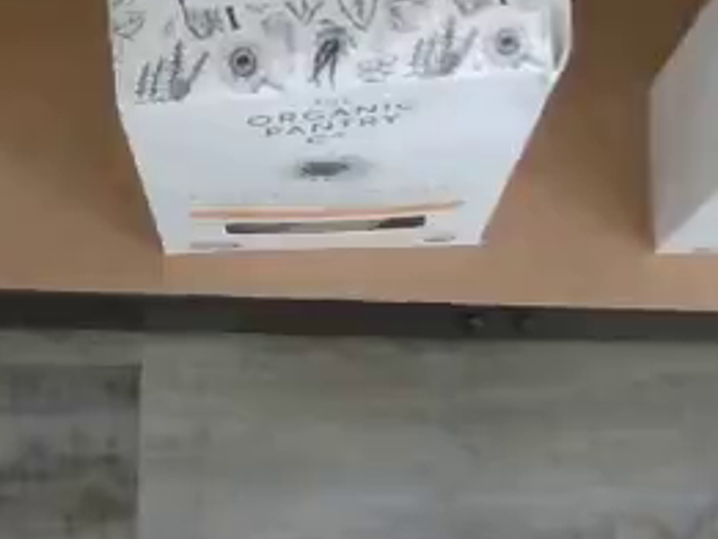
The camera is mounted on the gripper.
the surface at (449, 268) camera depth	62.8 centimeters
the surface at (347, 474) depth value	68.1 centimeters
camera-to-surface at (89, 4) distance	64.6 centimeters
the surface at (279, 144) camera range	48.9 centimeters
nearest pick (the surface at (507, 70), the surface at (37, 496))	the surface at (507, 70)
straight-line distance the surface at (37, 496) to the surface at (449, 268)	19.7 centimeters
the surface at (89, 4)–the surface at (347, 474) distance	21.6 centimeters
